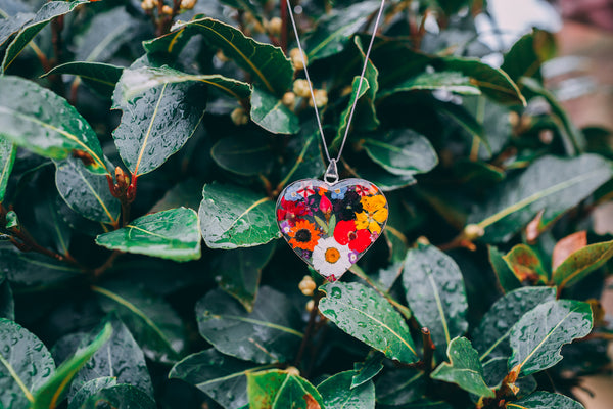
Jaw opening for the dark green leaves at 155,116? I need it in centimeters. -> 3.3 cm.
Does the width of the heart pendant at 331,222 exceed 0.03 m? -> Yes.
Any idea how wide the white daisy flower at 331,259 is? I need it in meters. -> 0.015 m.
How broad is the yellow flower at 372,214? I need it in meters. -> 0.012 m.
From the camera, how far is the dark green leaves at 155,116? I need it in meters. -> 0.199 m.
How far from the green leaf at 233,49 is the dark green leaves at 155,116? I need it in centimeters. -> 3.8 cm.
